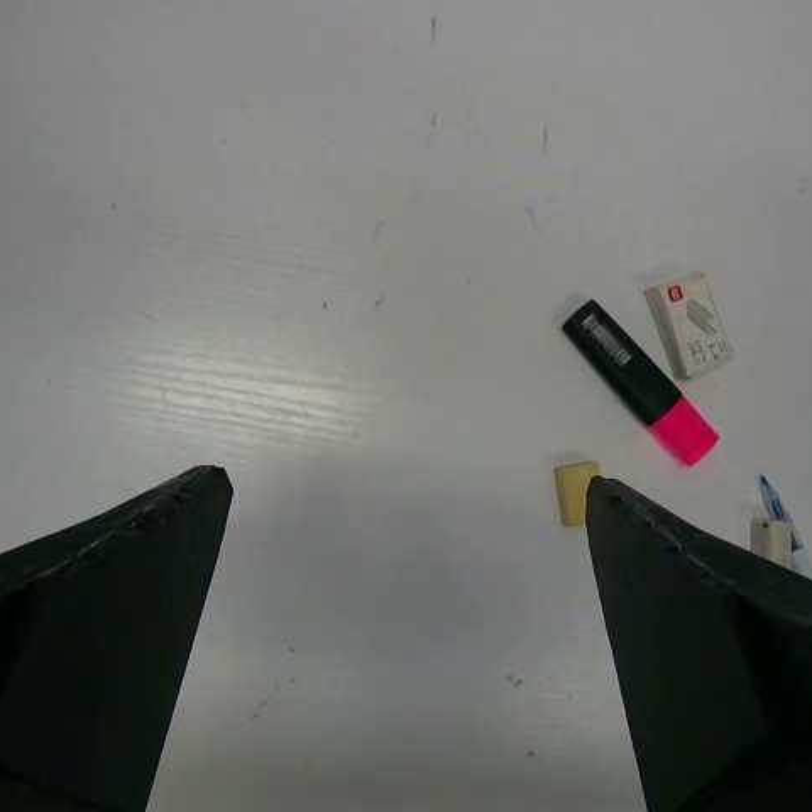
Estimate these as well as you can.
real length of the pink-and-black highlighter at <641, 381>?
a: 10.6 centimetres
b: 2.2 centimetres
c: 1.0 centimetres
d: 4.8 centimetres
a: 10.6 centimetres

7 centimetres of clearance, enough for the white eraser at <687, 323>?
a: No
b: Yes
b: Yes

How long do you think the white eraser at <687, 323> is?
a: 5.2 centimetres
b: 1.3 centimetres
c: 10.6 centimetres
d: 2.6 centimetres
a: 5.2 centimetres

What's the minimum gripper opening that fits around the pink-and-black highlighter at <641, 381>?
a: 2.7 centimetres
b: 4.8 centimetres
a: 2.7 centimetres

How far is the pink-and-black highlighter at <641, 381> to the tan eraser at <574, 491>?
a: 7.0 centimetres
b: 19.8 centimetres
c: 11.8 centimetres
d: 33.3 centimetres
a: 7.0 centimetres

